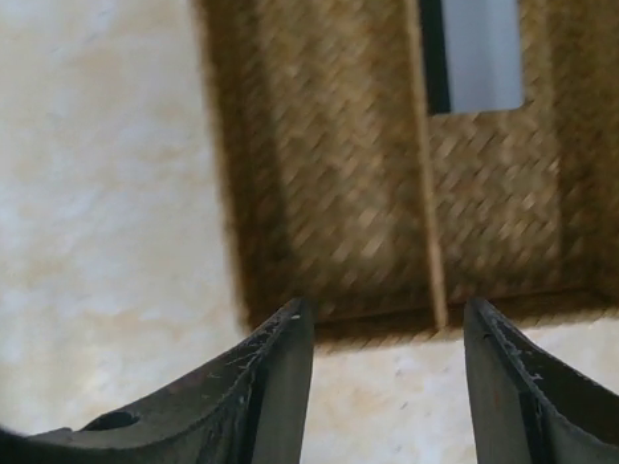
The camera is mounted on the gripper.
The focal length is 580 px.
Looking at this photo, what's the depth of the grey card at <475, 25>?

I'd estimate 26.9 centimetres.

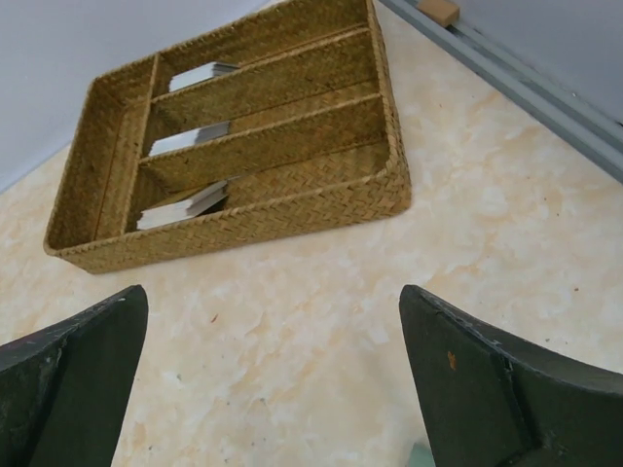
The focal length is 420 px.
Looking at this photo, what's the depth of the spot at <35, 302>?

I'd estimate 45.8 centimetres.

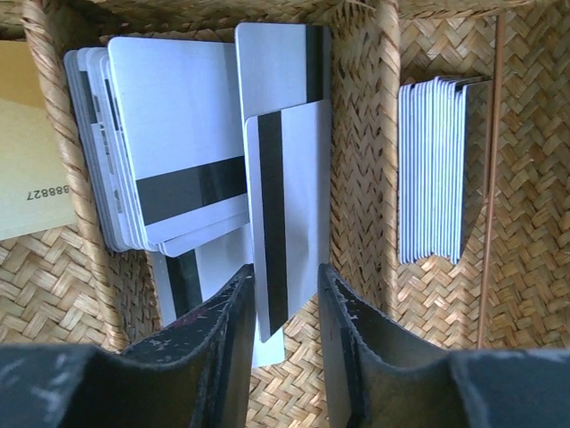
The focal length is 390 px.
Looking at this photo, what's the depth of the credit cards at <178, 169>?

I'd estimate 11.2 centimetres.

